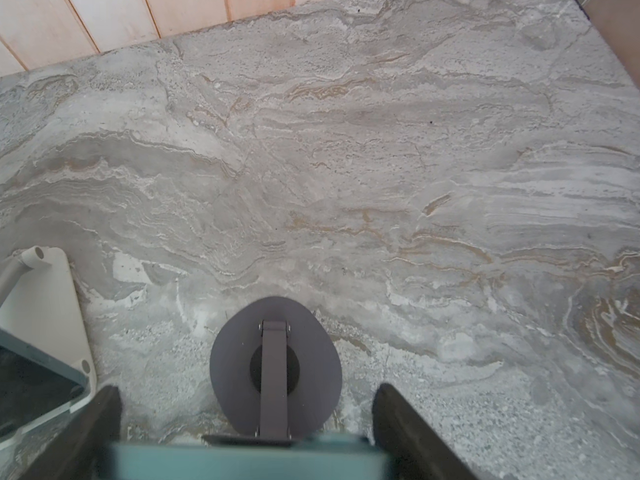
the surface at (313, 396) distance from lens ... 22.5 cm.
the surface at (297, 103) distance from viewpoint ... 28.5 cm.
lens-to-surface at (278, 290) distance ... 24.0 cm.
